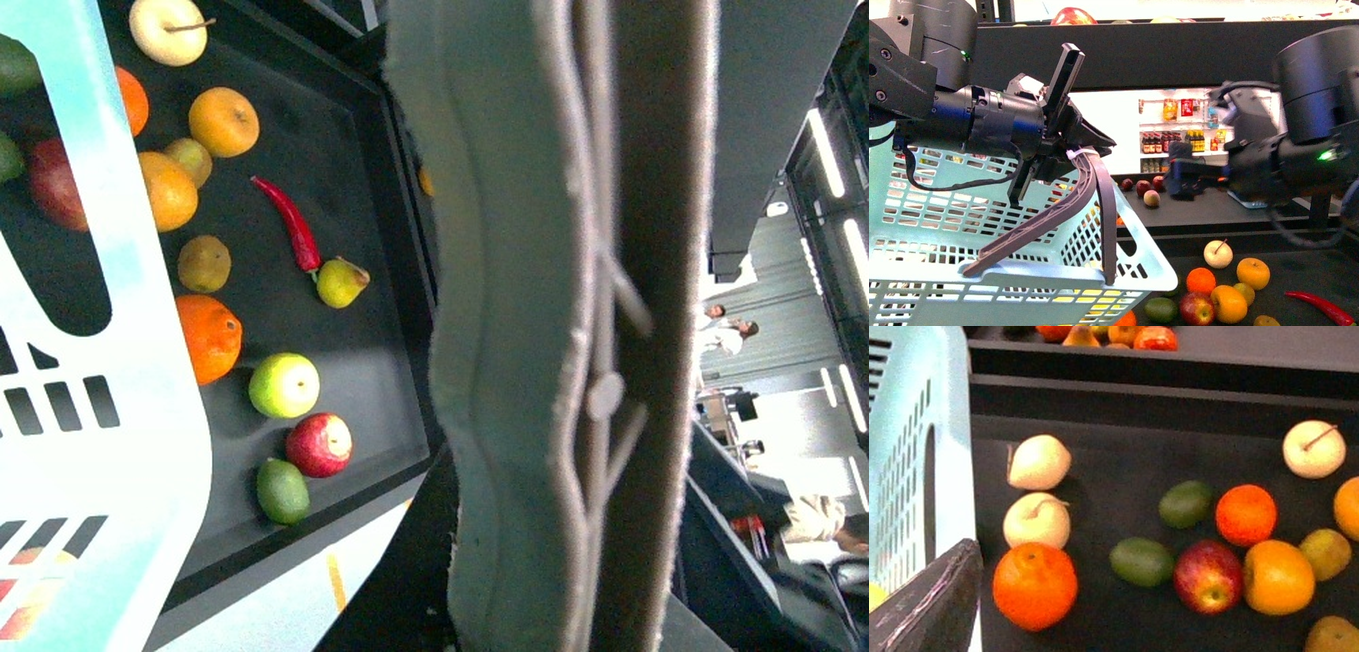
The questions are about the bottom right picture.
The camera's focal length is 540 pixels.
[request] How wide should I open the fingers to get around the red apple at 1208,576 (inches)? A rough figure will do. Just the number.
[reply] 3
